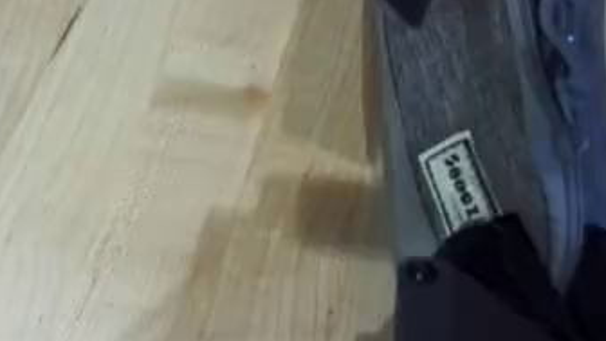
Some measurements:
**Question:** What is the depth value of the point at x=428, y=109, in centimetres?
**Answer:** The depth is 22.7 centimetres.

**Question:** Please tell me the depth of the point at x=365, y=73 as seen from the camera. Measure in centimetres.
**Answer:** Depth: 28.8 centimetres.

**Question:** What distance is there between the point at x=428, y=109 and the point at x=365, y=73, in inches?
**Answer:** I'd say 2.6 inches.

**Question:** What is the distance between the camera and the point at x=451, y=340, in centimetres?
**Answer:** Its depth is about 13.3 centimetres.

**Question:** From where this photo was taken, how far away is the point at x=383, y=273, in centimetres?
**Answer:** Looks like 24.3 centimetres.

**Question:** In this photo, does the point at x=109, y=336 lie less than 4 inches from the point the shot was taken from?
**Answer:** No

